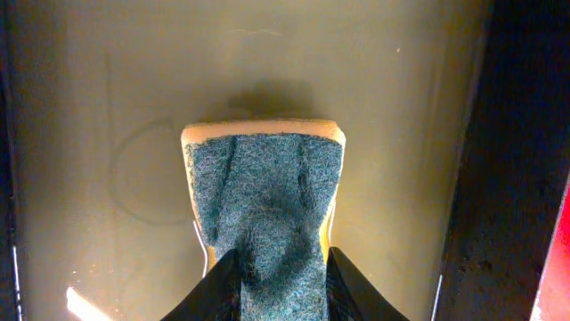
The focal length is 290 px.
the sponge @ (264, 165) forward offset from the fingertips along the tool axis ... 1.0 cm
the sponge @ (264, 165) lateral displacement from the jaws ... 0.6 cm left
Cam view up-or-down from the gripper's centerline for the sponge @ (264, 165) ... Up
